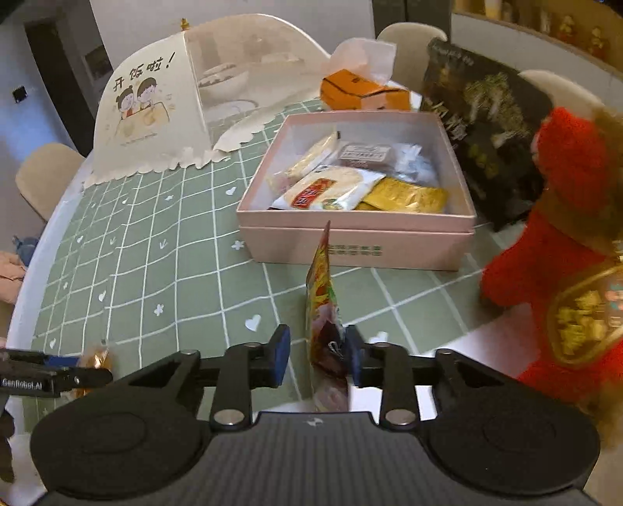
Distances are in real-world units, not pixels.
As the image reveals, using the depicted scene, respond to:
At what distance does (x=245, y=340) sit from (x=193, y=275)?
0.335ft

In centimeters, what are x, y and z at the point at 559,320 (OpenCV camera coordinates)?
(15.3, 3.6, 13.2)

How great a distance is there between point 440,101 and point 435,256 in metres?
0.230

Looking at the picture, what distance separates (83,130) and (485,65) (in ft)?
13.293

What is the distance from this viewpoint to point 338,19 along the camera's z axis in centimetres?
145.7

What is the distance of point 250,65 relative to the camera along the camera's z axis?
59.7cm

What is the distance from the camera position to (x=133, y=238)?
346 mm

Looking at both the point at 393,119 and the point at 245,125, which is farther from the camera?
the point at 245,125

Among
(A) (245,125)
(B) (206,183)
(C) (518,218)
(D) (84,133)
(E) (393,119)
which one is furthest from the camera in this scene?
(D) (84,133)

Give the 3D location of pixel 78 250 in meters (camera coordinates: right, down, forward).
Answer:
(-0.390, -0.021, 0.356)

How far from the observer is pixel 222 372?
7.6 cm

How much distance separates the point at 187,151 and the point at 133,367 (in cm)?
36.5

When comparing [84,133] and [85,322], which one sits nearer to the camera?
[85,322]

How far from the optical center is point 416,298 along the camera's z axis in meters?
0.239

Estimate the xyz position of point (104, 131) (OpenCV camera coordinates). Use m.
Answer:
(-0.466, -0.292, 0.462)

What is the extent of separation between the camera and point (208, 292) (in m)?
0.273

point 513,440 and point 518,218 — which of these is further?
point 518,218

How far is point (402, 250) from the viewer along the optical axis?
238 mm

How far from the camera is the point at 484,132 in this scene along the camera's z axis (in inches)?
9.85

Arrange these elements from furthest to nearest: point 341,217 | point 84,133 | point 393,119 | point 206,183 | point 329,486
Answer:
1. point 84,133
2. point 206,183
3. point 393,119
4. point 341,217
5. point 329,486

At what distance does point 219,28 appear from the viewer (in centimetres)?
50.8

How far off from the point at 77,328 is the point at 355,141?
1.437 ft

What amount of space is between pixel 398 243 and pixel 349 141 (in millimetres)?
198
